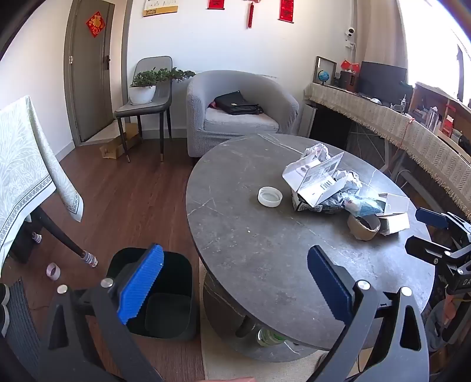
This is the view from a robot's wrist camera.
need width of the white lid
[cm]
3 cm or so.
